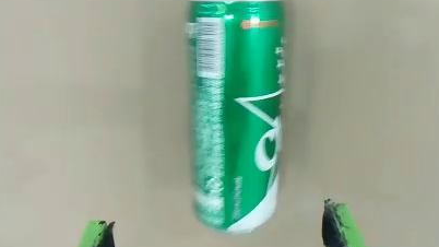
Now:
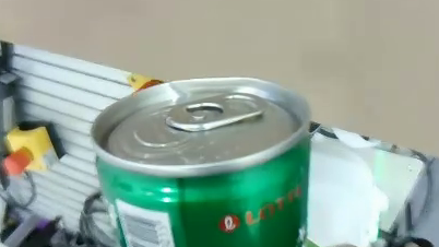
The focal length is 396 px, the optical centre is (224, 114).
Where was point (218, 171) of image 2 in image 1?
moved
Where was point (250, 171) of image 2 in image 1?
moved
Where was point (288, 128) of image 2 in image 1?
moved
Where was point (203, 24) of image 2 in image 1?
out of view
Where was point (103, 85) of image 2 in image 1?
out of view
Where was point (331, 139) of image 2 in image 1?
out of view
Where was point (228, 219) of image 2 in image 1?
moved
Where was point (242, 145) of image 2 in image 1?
moved
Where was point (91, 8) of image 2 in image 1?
out of view
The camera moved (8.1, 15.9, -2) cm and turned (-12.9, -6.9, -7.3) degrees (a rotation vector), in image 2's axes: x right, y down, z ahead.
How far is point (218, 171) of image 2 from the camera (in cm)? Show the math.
Same point in image 1: it moved, so can't triangulate
Depth by eye ~ 7.5 cm
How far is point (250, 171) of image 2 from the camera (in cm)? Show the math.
Same point in image 1: it moved, so can't triangulate
Depth by eye ~ 7.7 cm
